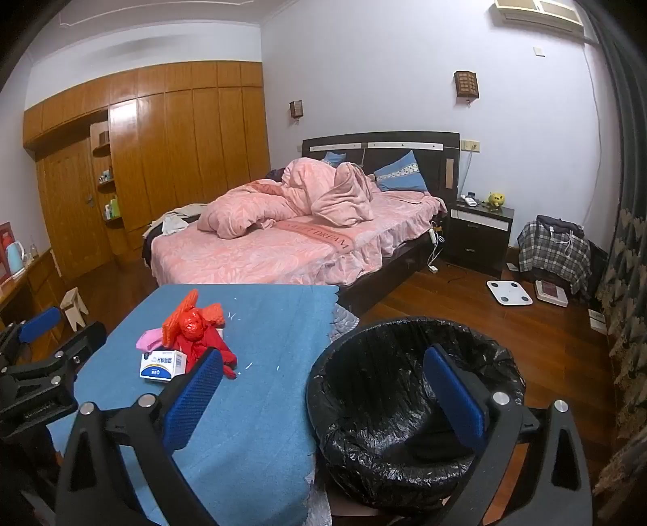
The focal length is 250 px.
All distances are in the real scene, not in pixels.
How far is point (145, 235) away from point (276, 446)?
1.863m

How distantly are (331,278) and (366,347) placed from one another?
64.0 cm

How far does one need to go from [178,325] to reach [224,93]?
3641mm

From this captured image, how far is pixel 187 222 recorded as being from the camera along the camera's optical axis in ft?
5.456

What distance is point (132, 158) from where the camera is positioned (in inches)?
81.79

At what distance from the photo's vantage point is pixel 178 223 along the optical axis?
1563mm

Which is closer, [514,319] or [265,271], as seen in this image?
[265,271]

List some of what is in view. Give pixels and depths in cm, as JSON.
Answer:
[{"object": "black liner", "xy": [388, 404], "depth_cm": 44.7}]

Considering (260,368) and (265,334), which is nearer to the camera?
(260,368)

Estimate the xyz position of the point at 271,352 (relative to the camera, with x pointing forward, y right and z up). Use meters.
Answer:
(0.444, -0.097, -0.141)

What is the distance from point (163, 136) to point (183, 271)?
2.629 m

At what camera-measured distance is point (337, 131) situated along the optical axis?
248.4cm

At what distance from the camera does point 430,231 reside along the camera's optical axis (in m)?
1.610

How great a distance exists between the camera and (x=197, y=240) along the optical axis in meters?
1.253

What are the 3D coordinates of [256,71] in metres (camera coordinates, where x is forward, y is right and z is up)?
(2.734, -1.024, 3.134)

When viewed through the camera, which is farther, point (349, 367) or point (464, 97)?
point (464, 97)

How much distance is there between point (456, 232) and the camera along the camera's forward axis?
64.59 inches

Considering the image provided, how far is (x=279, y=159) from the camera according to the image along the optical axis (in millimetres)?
3384
